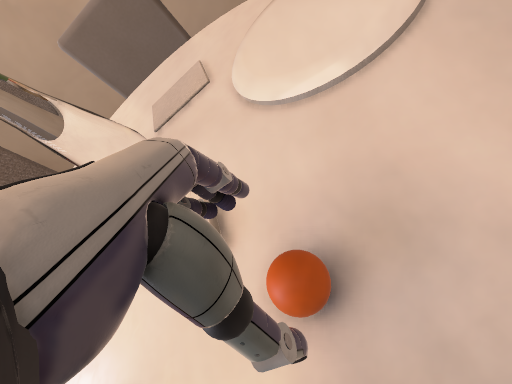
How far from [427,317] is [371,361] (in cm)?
5.3

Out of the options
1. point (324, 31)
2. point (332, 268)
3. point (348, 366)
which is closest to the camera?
point (348, 366)

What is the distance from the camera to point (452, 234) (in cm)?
19.8

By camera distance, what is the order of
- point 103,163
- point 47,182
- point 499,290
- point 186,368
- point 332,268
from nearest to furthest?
point 47,182 → point 103,163 → point 499,290 → point 332,268 → point 186,368

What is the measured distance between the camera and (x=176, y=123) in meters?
0.568

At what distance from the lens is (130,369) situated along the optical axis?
1.056 ft

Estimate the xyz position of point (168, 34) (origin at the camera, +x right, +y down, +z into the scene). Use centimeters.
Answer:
(-42.7, -76.8, 123.7)

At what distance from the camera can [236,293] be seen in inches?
3.68

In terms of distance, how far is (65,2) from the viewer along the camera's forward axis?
1.607m

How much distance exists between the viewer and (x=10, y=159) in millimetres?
1318

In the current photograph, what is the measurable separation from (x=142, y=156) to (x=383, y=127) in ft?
0.856

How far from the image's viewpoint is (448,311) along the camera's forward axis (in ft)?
0.591

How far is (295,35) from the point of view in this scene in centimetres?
41.3

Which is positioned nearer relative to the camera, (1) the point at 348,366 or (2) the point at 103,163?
(2) the point at 103,163

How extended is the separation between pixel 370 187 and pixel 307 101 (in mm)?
169

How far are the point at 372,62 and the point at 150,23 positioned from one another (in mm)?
1240

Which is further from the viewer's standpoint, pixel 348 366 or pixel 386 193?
pixel 386 193

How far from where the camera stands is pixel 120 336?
36.0 cm

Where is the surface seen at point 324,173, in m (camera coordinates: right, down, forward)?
(0.078, -0.021, 0.290)

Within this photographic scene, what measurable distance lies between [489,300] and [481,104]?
0.555 feet

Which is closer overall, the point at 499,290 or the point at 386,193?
the point at 499,290

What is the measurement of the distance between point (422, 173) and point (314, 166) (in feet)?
0.359

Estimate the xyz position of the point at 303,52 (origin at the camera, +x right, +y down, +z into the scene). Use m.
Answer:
(0.071, -0.209, 0.379)
